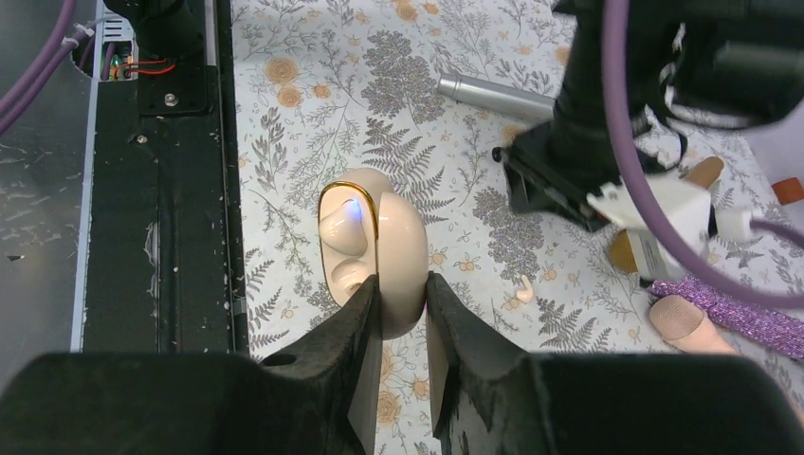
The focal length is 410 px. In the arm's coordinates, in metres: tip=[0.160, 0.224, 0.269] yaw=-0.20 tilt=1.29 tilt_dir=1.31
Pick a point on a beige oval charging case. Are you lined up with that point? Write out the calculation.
Beige oval charging case: pixel (373, 234)
Going straight down, the gripper lands at: (403, 282)
Error right in the image ≈ -0.013 m
Error up in the image ≈ 0.011 m
Image right, in the arm's axes = (cos(yaw), sin(yaw)) = (cos(-0.20), sin(-0.20)) = (0.980, -0.199)
Image up, in the arm's axes = (-sin(yaw), cos(yaw)) = (0.199, 0.980)
Move = error right * image right + error up * image up = -0.013 * (0.980, -0.199) + 0.011 * (0.199, 0.980) = (-0.011, 0.013) m
Goal = tip + move = (0.160, 0.224) + (-0.011, 0.013) = (0.149, 0.237) m
Length of the move = sqrt((-0.011)^2 + 0.013^2) = 0.017 m
Lined up (within 0.02 m)? 0.017 < 0.02, so yes
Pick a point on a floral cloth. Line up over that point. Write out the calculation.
Floral cloth: pixel (341, 61)
Going straight down, the gripper lands at: (403, 282)
Error right in the image ≈ -0.036 m
Error up in the image ≈ 0.364 m
Image right, in the arm's axes = (cos(yaw), sin(yaw)) = (cos(-0.20), sin(-0.20)) = (0.980, -0.199)
Image up, in the arm's axes = (-sin(yaw), cos(yaw)) = (0.199, 0.980)
Move = error right * image right + error up * image up = -0.036 * (0.980, -0.199) + 0.364 * (0.199, 0.980) = (0.037, 0.364) m
Goal = tip + move = (0.160, 0.224) + (0.037, 0.364) = (0.197, 0.588) m
Length of the move = sqrt(0.037^2 + 0.364^2) = 0.366 m
Lined up to begin with (within 0.02 m)? 0.366 >= 0.02, so no
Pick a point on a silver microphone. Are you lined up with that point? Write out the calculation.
Silver microphone: pixel (518, 103)
Going straight down, the gripper lands at: (403, 282)
Error right in the image ≈ 0.183 m
Error up in the image ≈ 0.304 m
Image right, in the arm's axes = (cos(yaw), sin(yaw)) = (cos(-0.20), sin(-0.20)) = (0.980, -0.199)
Image up, in the arm's axes = (-sin(yaw), cos(yaw)) = (0.199, 0.980)
Move = error right * image right + error up * image up = 0.183 * (0.980, -0.199) + 0.304 * (0.199, 0.980) = (0.240, 0.262) m
Goal = tip + move = (0.160, 0.224) + (0.240, 0.262) = (0.400, 0.486) m
Length of the move = sqrt(0.240^2 + 0.262^2) = 0.355 m
Lined up (within 0.02 m)? 0.355 >= 0.02, so no
